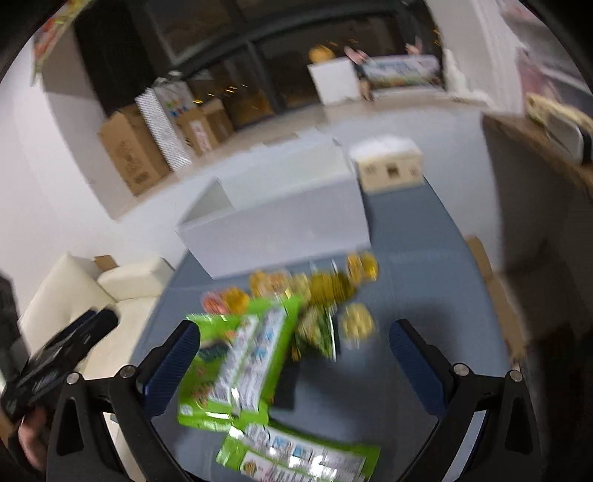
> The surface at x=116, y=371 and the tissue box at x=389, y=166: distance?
Best guess: 113.0 cm.
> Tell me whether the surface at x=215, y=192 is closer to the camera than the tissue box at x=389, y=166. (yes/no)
no
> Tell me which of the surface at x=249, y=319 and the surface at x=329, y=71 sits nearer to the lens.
The surface at x=249, y=319 is closer to the camera.
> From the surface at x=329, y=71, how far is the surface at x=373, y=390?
~93.3 cm
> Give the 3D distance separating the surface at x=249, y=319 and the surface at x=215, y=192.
My estimate is 32.3 cm.
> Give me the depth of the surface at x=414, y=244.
It's about 29.3 cm away.
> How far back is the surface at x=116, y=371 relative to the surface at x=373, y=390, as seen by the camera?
My estimate is 44.8 cm.
